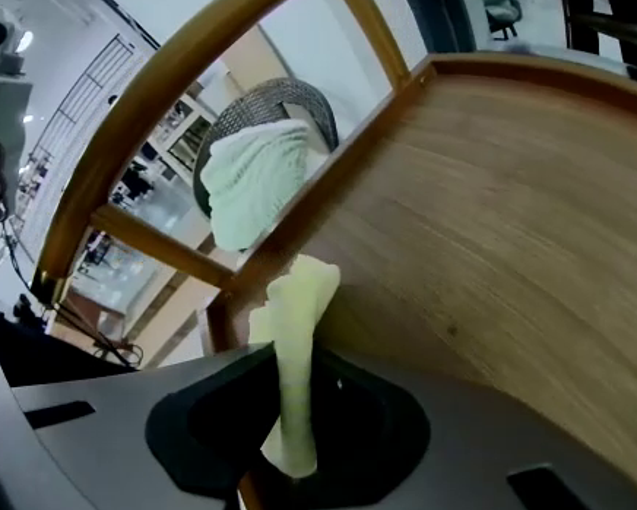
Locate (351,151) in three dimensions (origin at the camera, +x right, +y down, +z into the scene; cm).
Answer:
(2.5, -7.4, 14.9)

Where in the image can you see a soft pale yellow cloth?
(298,319)

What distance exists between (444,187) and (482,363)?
0.085 meters

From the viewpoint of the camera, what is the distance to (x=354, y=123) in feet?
2.084

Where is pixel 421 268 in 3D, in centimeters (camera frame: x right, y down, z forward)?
(4.8, 0.7, 10.1)

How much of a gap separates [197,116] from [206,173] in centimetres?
99.1

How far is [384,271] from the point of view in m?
0.110

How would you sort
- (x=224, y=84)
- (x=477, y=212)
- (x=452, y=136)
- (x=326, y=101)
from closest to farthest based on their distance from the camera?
(x=477, y=212)
(x=452, y=136)
(x=326, y=101)
(x=224, y=84)

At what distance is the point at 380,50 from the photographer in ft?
0.429

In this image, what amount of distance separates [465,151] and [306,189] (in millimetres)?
104

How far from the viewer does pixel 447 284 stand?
9.1 centimetres

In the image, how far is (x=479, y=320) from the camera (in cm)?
7.8

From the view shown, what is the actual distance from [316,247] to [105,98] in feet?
19.040

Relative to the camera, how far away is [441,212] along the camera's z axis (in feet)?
0.345

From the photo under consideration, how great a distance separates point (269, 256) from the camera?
0.514 ft

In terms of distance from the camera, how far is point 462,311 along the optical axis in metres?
0.083

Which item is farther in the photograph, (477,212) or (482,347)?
(477,212)

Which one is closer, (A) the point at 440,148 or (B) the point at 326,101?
(A) the point at 440,148
